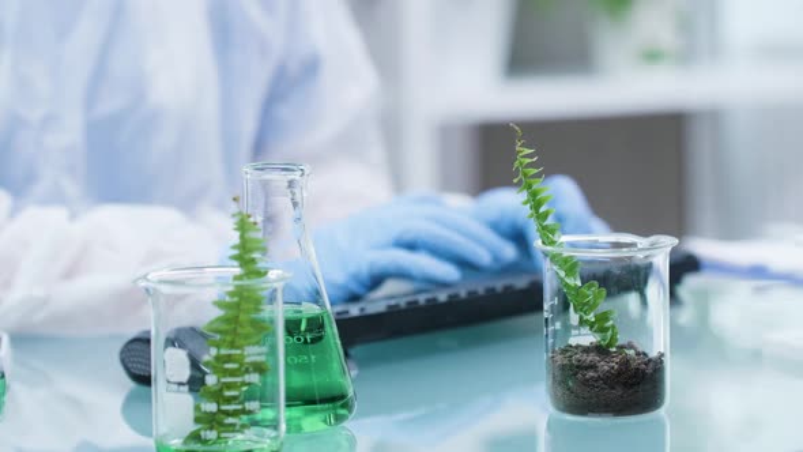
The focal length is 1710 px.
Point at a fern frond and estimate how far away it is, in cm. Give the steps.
Pixel: (233, 346)
Edge pixels: (217, 441), (252, 221)
Size in the image = √((252 − 217)² + (441 − 221)²) = 223 px
Physical size ≈ 10.5 cm
Distance from the camera = focal length × physical size / size in the image = 1710 × 10.5 / 223 = 80.5 cm
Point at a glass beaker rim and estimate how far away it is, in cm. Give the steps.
Pixel: (208, 278)
Edge pixels: (135, 281), (290, 277)
Size in the image = √((290 − 135)² + (281 − 277)²) = 155 px
Physical size ≈ 7.6 cm
Distance from the camera = focal length × physical size / size in the image = 1710 × 7.6 / 155 = 83.8 cm
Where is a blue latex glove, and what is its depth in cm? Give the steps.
Pixel: (406, 245)
Edge pixels: (319, 256), (506, 240)
Size in the image = √((506 − 319)² + (256 − 240)²) = 188 px
Physical size ≈ 13.0 cm
Distance from the camera = focal length × physical size / size in the image = 1710 × 13.0 / 188 = 118.2 cm
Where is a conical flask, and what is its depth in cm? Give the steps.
Pixel: (301, 300)
Edge pixels: (271, 164), (328, 425)
Size in the image = √((328 − 271)² + (425 − 164)²) = 267 px
Physical size ≈ 14.1 cm
Distance from the camera = focal length × physical size / size in the image = 1710 × 14.1 / 267 = 90.3 cm
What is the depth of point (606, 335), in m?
0.93
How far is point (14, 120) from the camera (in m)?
1.49
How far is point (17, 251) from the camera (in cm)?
126.0
